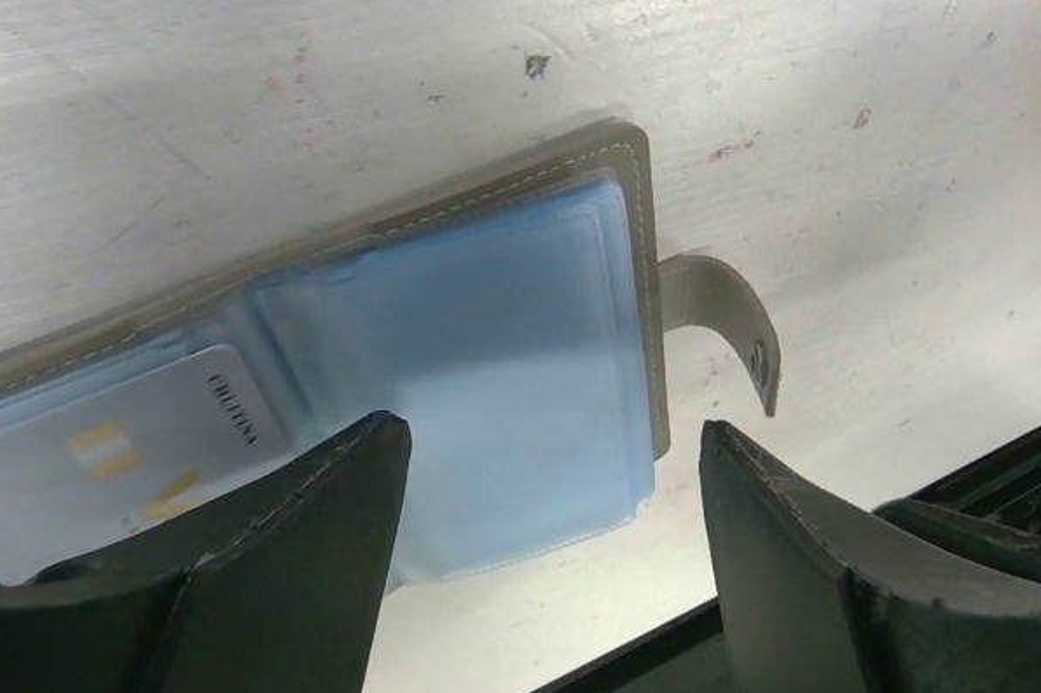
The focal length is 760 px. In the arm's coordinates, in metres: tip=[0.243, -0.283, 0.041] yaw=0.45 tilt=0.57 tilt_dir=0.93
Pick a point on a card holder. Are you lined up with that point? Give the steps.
Card holder: pixel (468, 311)
Going straight down, the gripper lands at: (511, 382)
Offset right in the picture ≈ -0.008 m
Offset up in the picture ≈ 0.020 m
Picture right, in the arm's axes = (cos(yaw), sin(yaw)) = (cos(0.45), sin(0.45)) = (0.900, 0.435)
Picture up, in the arm's axes = (-sin(yaw), cos(yaw)) = (-0.435, 0.900)
Move = offset right · picture right + offset up · picture up = -0.008 · (0.900, 0.435) + 0.020 · (-0.435, 0.900) = (-0.016, 0.015) m
New position = tip + move = (0.243, -0.283) + (-0.016, 0.015) = (0.227, -0.268) m
Length of the move = √((-0.016)² + 0.015²) = 0.022 m
Lined up (within 0.02 m)? 0.022 ≥ 0.02, so no
